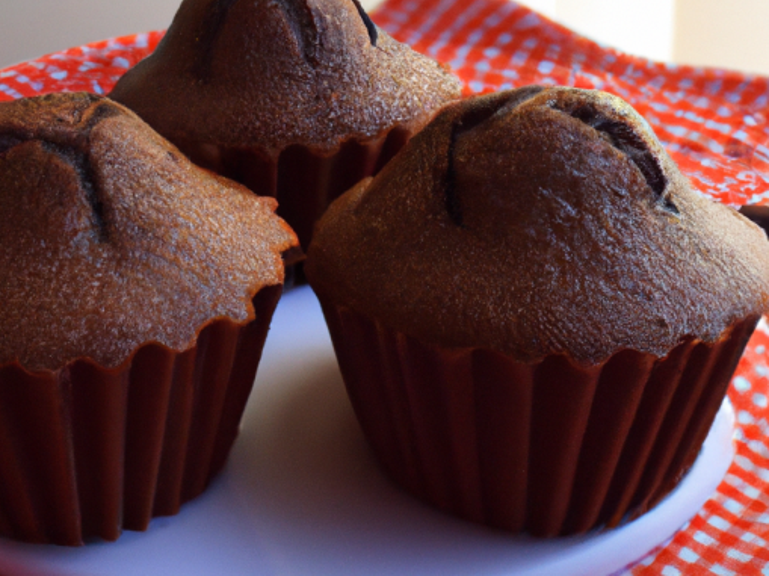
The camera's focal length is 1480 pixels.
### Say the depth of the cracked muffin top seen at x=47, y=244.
about 9.3 in

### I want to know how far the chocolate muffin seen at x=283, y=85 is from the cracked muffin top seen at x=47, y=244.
about 3.4 in

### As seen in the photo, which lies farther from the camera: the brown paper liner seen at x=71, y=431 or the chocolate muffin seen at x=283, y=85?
the chocolate muffin

